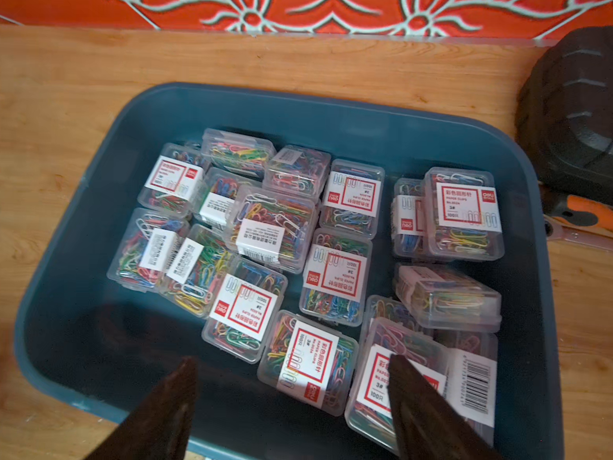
Where is the storage box at pixel (292, 114) relative to my fingertips, in my own frame?
Options: 0.4 centimetres to the left, 6.2 centimetres up, 20.5 centimetres forward | 0.4 centimetres to the left, 6.2 centimetres down, 20.5 centimetres forward
0.4 centimetres to the left, 6.2 centimetres up, 20.5 centimetres forward

